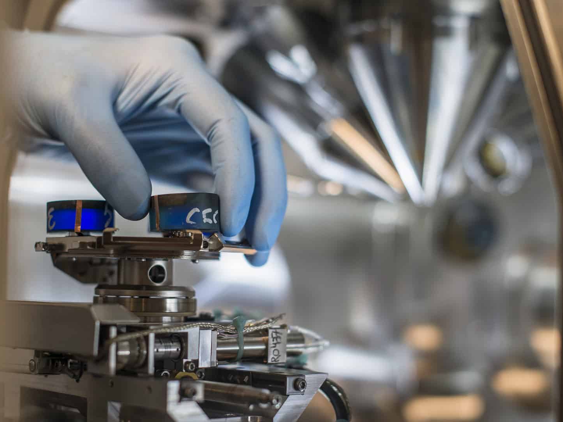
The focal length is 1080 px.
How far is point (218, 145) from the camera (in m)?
0.486
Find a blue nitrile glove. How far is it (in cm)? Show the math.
Pixel: (148, 124)
Endpoints: (6, 48), (285, 199)
Span in the image = sqrt((285 - 6)^2 + (199 - 48)^2) = 317 px
Physical span ≈ 15.0 cm
Distance = focal length * physical span / span in the image = 1080 * 15.0 / 317 = 51.1 cm
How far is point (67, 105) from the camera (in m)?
0.481
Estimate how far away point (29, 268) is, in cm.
59.3
